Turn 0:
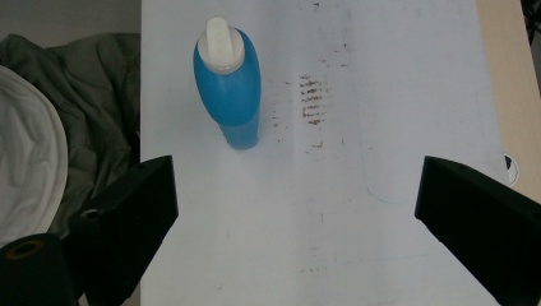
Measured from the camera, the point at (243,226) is 0.36 m away.
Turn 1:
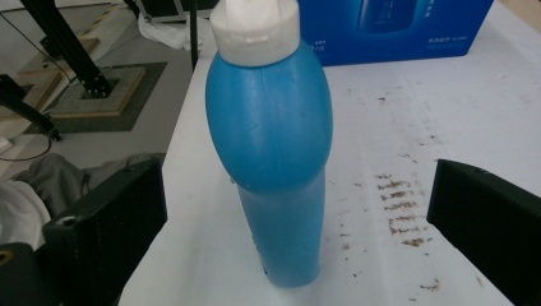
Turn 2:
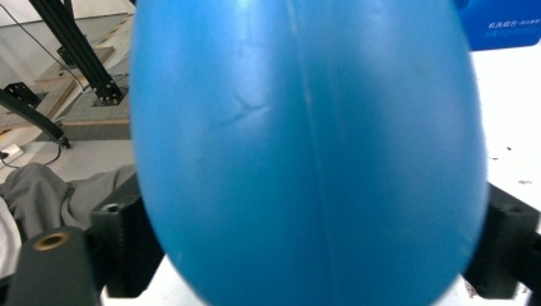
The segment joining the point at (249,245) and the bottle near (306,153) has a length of 0.02 m.
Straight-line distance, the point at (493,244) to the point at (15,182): 0.48 m.
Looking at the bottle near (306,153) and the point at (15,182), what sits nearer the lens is the bottle near (306,153).
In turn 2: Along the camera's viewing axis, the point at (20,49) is 2.21 m out.
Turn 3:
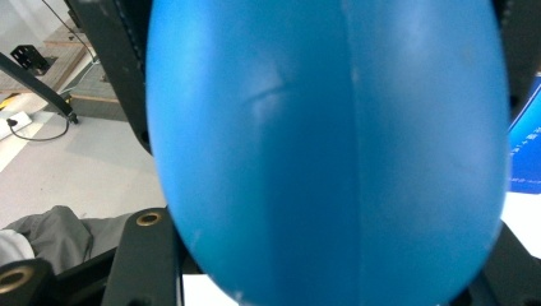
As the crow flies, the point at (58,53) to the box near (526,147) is 2.14 m.
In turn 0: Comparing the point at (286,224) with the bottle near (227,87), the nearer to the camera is the bottle near (227,87).
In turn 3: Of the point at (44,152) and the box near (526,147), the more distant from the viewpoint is the point at (44,152).
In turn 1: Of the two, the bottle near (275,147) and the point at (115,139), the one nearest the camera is the bottle near (275,147).
